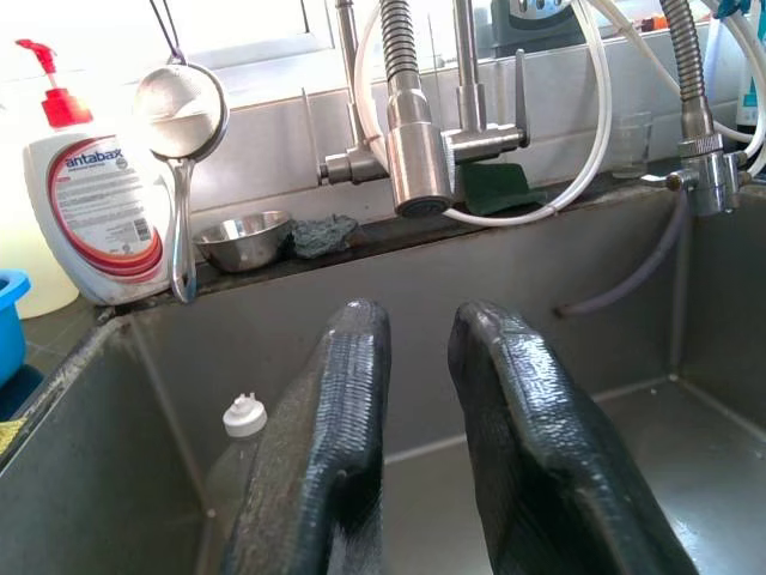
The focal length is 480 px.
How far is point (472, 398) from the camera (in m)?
0.082
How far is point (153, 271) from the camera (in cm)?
37.9
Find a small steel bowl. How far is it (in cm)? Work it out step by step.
Pixel: (241, 244)
Edges: (202, 254), (290, 231)
Size in the image = √((290 − 202)² + (254 − 231)²) = 91 px
Physical size ≈ 7.5 cm
Distance from the camera = focal length × physical size ÷ size in the image = 480 × 7.5 ÷ 91 = 39.6 cm
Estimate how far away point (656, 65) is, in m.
0.394
